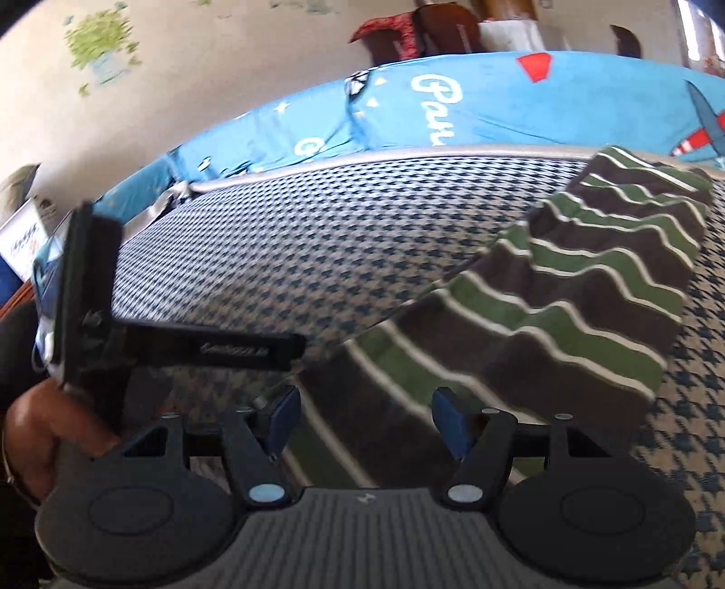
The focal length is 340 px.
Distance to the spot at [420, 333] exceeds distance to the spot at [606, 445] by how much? 6.2 in
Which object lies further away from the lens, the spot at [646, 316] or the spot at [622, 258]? the spot at [622, 258]
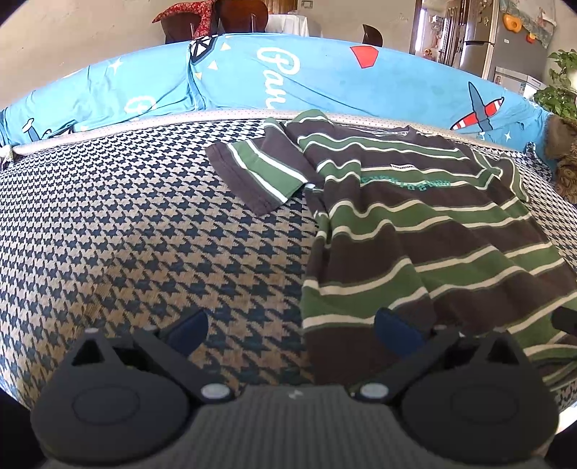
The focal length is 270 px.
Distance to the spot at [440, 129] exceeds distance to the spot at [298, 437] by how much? 17.1 in
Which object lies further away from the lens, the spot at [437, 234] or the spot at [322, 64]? the spot at [322, 64]
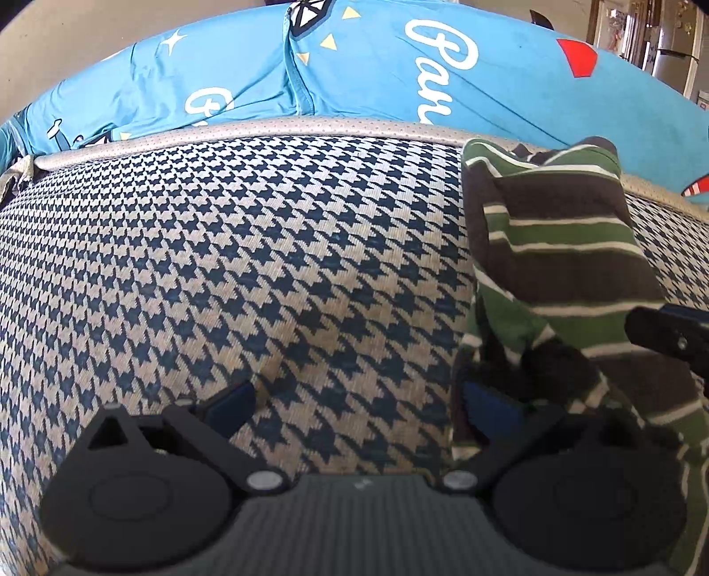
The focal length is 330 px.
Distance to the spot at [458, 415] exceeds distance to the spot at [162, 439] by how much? 2.5 in
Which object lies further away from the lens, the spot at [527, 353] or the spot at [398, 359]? the spot at [398, 359]
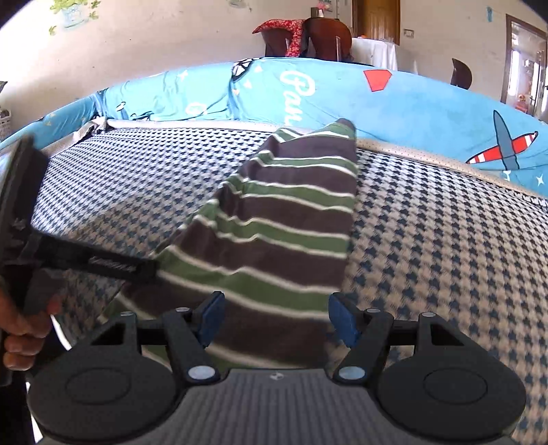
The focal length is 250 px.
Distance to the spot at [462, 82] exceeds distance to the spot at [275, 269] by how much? 52.1 in
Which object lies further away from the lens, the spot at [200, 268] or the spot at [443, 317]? the spot at [200, 268]
